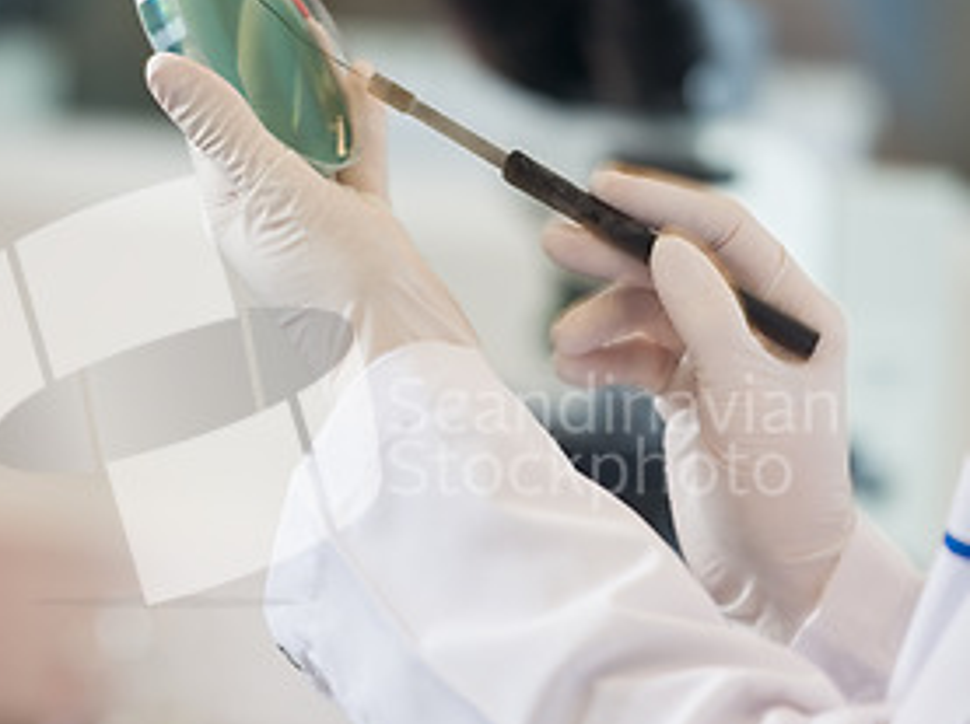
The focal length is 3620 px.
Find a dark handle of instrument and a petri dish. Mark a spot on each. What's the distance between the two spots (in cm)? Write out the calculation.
Dark handle of instrument: pixel (646, 246), depth ≈ 110.9 cm
Petri dish: pixel (246, 26), depth ≈ 108.4 cm
Difference across the image ≈ 13.8 cm
Depth difference = 110.9 − 108.4 = 2.5 cm
Straight-line distance = √(difference across the image² + depth difference²) = √(13.8² + 2.5²) = 14.0 cm
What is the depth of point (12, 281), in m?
1.139
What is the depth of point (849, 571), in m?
1.155
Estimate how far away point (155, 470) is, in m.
1.123
